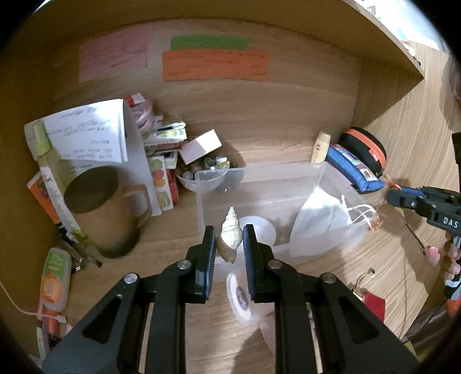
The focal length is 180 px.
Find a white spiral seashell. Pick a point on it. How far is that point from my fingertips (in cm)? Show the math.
Where the fingertips would meet: pixel (230, 232), depth ≈ 13.1 cm
White spiral seashell: pixel (230, 232), depth ≈ 11.9 cm
Forward = object depth - fingertip depth = 11.9 - 13.1 = -1.2 cm
Right of the fingertips ≈ 0.0 cm
Down from the fingertips ≈ -0.3 cm
Distance = √(forward² + right² + down²) = √((-1.2)² + 0.0² + (-0.3)²) = 1.2 cm
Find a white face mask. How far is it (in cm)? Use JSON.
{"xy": [319, 215], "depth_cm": 22.8}
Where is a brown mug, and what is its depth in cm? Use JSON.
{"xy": [100, 209], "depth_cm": 16.8}
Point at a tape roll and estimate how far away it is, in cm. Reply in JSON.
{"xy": [242, 296], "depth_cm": 15.7}
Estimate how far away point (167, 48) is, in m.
0.235
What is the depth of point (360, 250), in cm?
24.1
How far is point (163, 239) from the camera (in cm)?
26.2
